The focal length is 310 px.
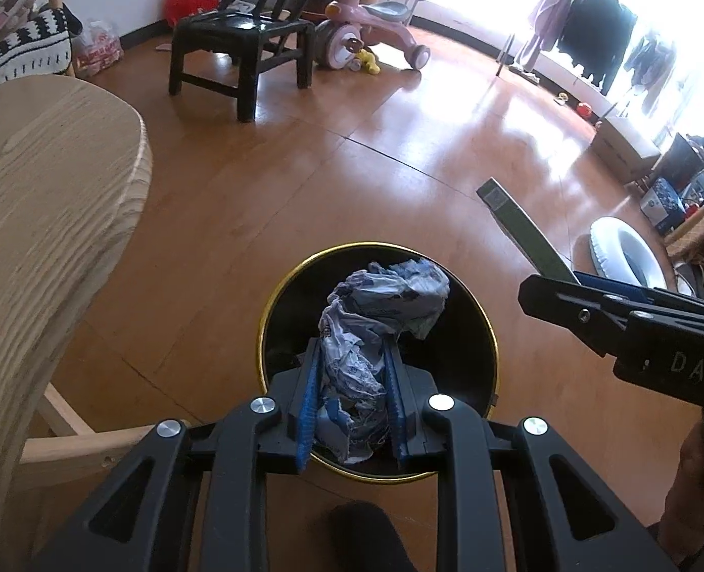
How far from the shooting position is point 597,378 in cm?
64.2

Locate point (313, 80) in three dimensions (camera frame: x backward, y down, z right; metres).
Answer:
(-1.033, -0.811, -0.154)

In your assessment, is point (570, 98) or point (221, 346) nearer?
point (221, 346)

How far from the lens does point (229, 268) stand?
581 millimetres

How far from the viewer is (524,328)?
668 millimetres

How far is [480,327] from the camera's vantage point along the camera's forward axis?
33.3 centimetres

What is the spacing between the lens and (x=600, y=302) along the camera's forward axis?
0.096m

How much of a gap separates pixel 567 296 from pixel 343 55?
136.8 cm

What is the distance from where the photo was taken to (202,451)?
64 millimetres

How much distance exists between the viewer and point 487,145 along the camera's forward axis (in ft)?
3.489

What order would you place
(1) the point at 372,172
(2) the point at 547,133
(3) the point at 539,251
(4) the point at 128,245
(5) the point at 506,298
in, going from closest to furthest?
(3) the point at 539,251 → (4) the point at 128,245 → (5) the point at 506,298 → (1) the point at 372,172 → (2) the point at 547,133

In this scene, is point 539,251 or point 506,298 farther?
point 506,298

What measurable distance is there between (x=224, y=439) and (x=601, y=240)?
1219 mm

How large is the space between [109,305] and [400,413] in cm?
63.5

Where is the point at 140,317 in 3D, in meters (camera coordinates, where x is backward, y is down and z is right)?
(-0.489, 0.064, -0.400)

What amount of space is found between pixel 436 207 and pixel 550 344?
1.546 feet

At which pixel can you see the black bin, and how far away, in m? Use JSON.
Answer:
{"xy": [470, 345], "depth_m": 0.352}

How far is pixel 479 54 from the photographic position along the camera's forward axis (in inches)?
81.20

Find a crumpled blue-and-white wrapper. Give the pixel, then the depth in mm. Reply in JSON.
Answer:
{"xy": [378, 315], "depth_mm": 121}
